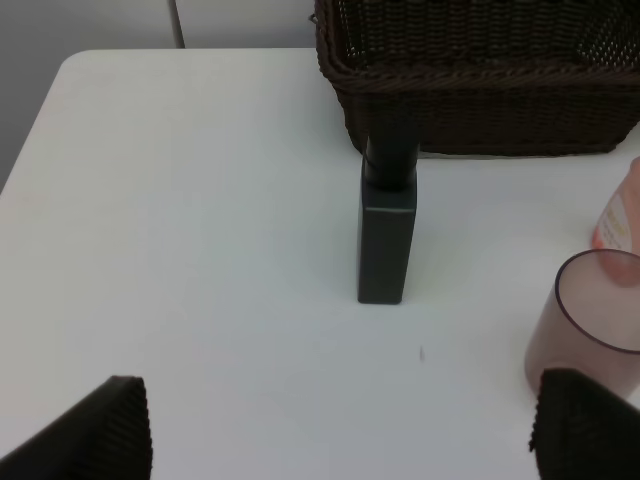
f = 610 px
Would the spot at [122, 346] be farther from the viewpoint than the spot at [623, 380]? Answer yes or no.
yes
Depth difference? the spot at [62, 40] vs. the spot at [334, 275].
around 20.5cm
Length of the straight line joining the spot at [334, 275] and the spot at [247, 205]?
around 10.5cm
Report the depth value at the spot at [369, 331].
around 43.4cm
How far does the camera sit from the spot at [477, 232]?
around 49.2cm
